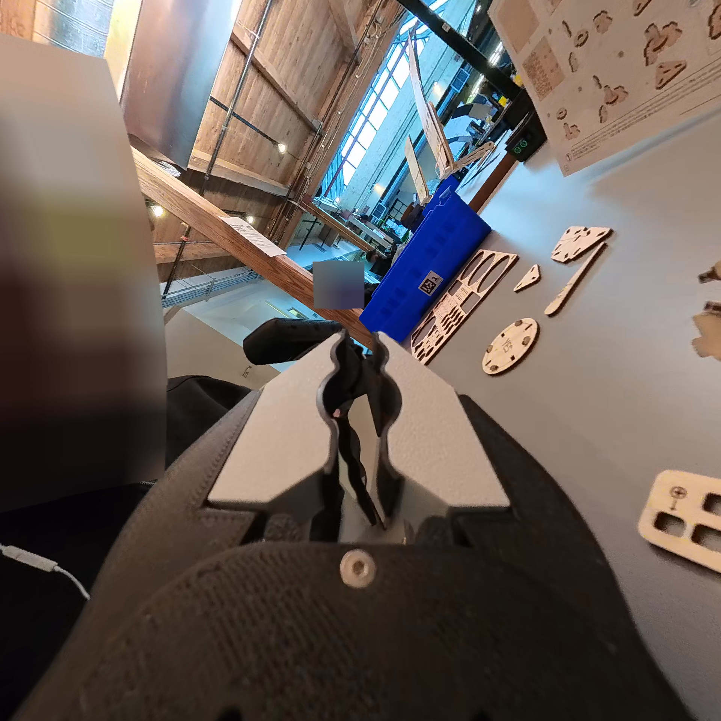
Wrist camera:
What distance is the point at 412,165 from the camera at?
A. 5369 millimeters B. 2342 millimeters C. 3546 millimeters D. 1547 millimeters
B
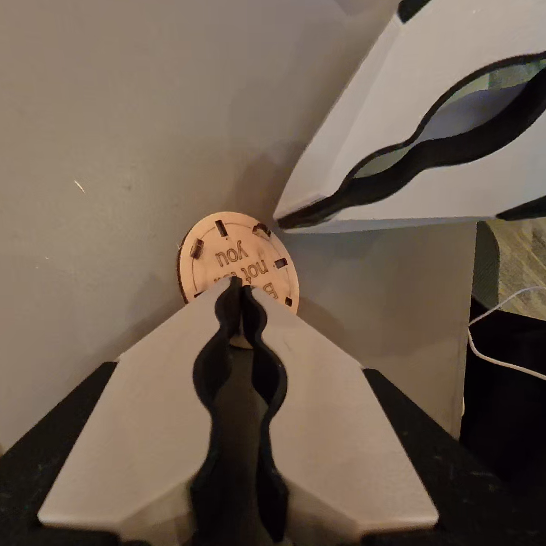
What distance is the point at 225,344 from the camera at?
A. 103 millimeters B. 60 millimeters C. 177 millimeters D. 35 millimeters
A
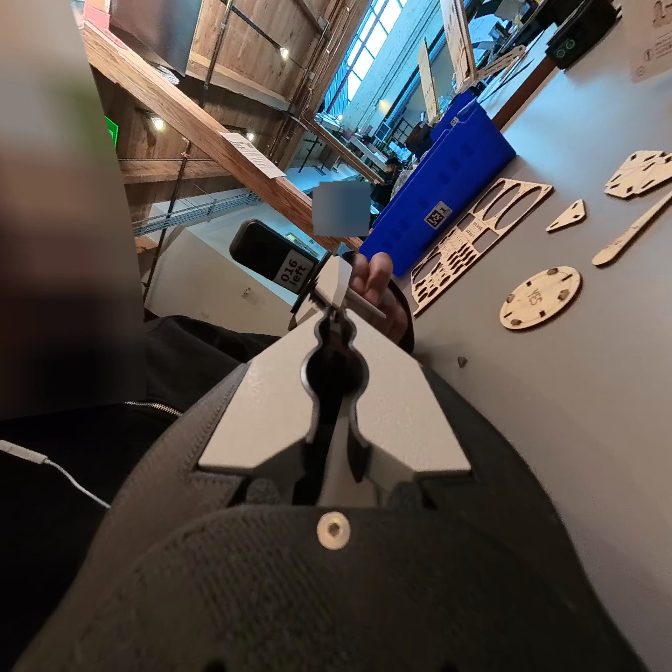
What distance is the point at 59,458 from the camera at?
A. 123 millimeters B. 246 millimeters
B
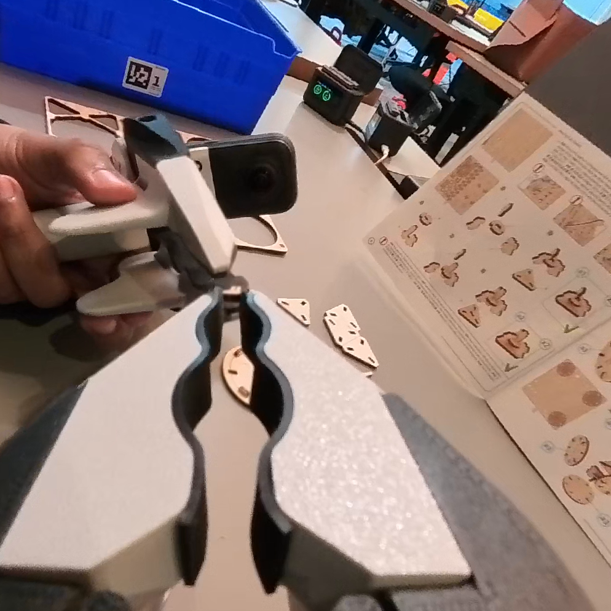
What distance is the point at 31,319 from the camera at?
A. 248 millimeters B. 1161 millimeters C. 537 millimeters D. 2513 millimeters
A
